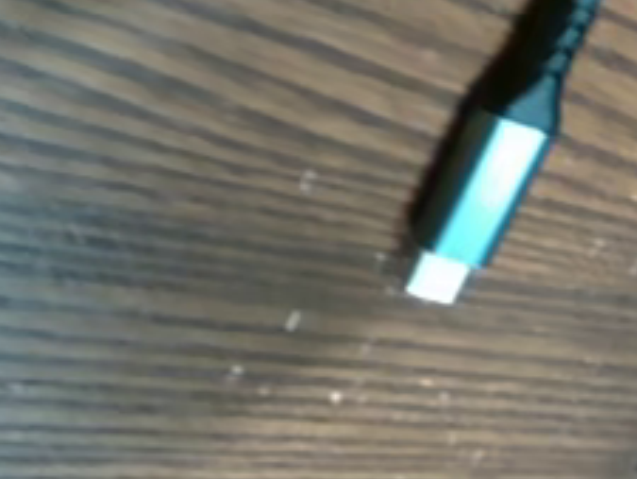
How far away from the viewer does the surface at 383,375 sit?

14.4 cm.

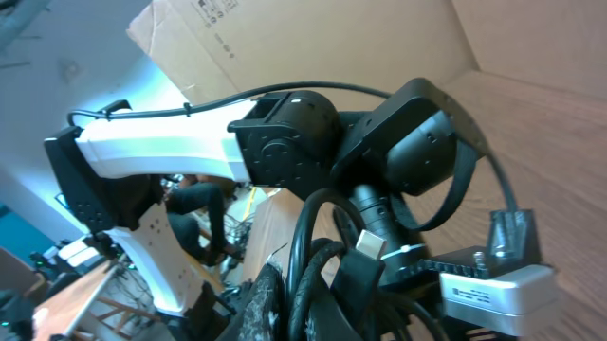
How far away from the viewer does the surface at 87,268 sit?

153.1 cm.

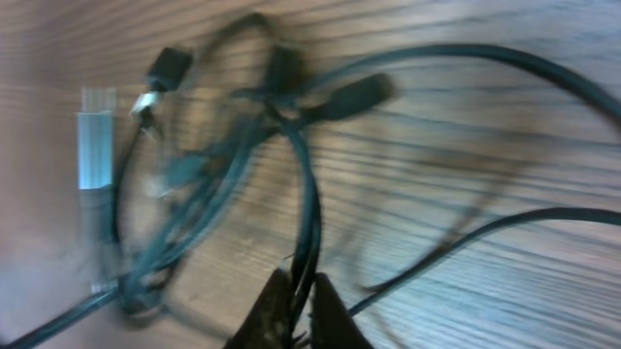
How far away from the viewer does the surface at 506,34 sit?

10.0 cm.

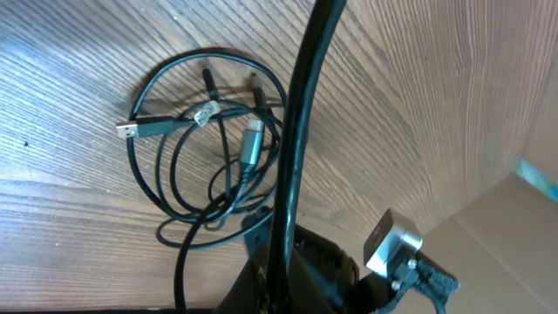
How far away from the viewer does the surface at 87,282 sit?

33.5 cm.

